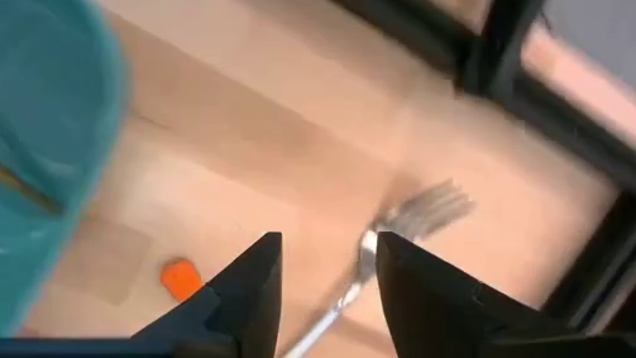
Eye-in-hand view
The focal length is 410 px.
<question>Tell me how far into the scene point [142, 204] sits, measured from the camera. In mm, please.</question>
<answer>198 mm.</answer>
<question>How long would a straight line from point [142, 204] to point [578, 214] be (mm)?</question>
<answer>248 mm.</answer>
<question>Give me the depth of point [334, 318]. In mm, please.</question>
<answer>237 mm.</answer>
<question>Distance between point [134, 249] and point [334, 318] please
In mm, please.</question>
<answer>116 mm.</answer>
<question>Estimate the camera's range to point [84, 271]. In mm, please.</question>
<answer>200 mm.</answer>
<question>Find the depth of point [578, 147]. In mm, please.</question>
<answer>231 mm.</answer>
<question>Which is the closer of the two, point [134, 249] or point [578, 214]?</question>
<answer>Point [134, 249].</answer>
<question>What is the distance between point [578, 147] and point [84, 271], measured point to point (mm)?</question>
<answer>269 mm.</answer>
